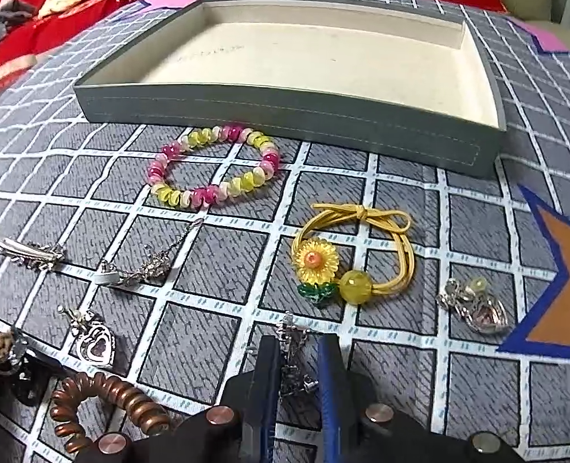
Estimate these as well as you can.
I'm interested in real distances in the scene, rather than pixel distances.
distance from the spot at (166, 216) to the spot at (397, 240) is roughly 11.3 centimetres
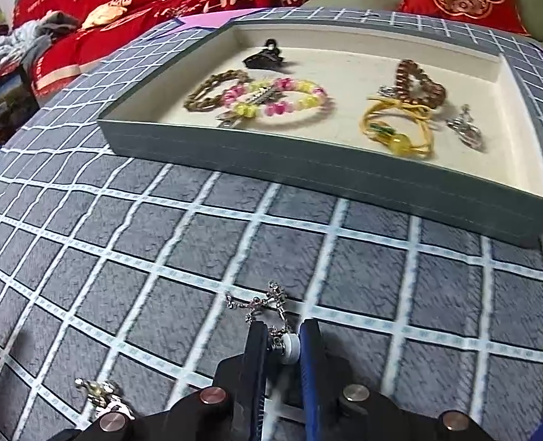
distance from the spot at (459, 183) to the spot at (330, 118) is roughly 11.0 centimetres
